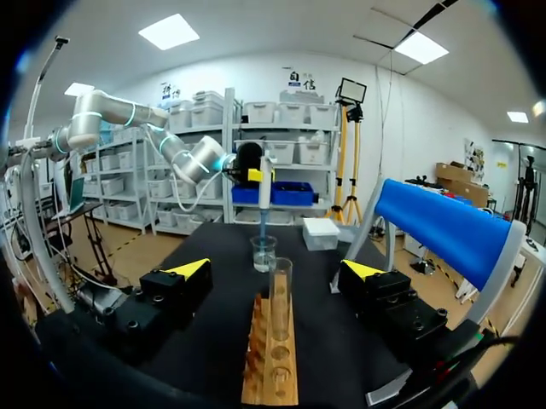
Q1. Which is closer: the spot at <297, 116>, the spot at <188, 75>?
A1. the spot at <297, 116>

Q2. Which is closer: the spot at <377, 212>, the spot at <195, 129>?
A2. the spot at <377, 212>

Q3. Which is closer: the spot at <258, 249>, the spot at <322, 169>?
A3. the spot at <258, 249>

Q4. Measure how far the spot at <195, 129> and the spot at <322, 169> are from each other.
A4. ~4.7 ft

